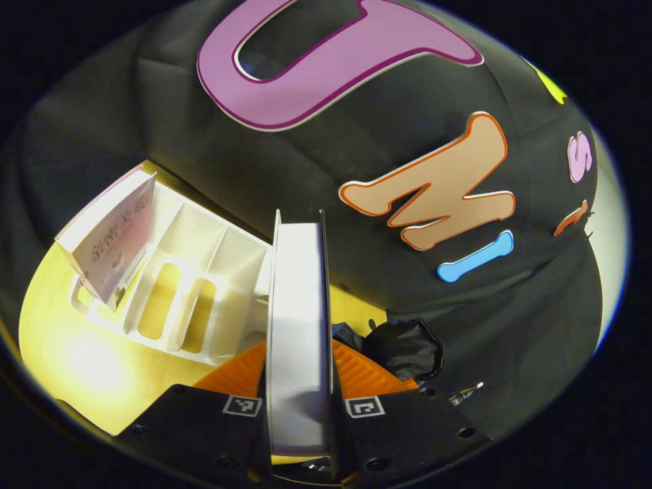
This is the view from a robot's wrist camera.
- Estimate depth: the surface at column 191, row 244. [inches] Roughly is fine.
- around 14 inches
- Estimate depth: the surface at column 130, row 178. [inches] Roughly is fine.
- around 7 inches
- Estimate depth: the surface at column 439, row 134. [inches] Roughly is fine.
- around 10 inches
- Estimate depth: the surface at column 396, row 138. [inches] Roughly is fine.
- around 11 inches
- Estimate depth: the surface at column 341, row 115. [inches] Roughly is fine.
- around 10 inches
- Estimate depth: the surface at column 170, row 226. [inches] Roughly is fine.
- around 12 inches
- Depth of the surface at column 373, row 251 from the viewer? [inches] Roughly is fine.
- around 21 inches
